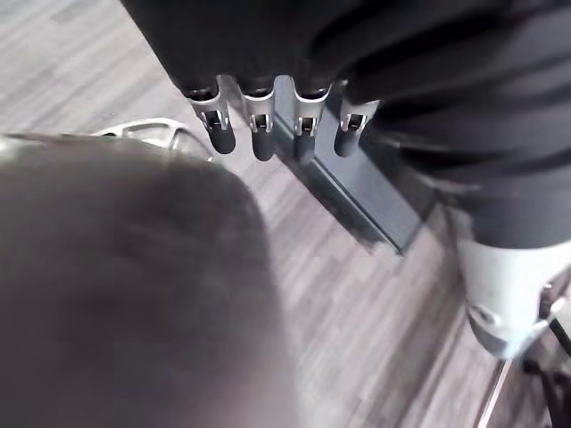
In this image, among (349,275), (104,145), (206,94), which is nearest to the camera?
(206,94)

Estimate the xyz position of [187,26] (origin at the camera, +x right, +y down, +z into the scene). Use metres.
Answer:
(-0.026, -0.049, 0.067)

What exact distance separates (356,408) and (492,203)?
0.84 meters

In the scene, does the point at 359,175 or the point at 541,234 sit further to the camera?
the point at 359,175

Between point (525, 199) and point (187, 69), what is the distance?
10.1 cm

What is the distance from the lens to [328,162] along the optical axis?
57.3 cm

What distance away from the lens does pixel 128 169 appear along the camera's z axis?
0.16 meters

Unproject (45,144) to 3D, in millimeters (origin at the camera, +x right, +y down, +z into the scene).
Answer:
(-143, -44, 155)

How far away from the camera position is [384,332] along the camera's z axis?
785 mm

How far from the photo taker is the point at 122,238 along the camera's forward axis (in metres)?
0.12

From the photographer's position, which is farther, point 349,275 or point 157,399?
point 349,275

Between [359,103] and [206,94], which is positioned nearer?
[359,103]

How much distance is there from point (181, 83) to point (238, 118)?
58.8 cm

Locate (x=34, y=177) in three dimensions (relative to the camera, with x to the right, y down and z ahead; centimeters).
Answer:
(-12.2, -2.1, 12.6)

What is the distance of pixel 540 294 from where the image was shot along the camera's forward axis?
9.4 cm

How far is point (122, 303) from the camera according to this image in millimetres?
99

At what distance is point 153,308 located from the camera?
0.10m

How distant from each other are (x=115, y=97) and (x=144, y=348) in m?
0.61

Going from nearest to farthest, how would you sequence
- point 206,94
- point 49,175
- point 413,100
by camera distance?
point 413,100, point 206,94, point 49,175

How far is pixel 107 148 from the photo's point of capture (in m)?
0.17

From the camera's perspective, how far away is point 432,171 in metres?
0.07

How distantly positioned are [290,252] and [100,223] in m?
0.57

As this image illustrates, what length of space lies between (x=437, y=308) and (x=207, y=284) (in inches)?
36.53
